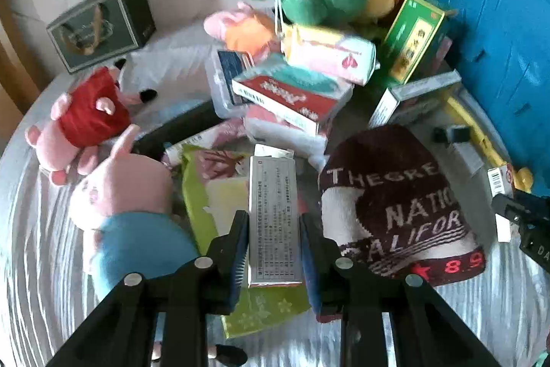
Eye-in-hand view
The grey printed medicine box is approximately 25 millimeters in width.
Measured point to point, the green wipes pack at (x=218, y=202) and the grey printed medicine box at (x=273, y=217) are 77 millimeters apart.
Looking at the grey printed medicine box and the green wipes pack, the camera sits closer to the grey printed medicine box.
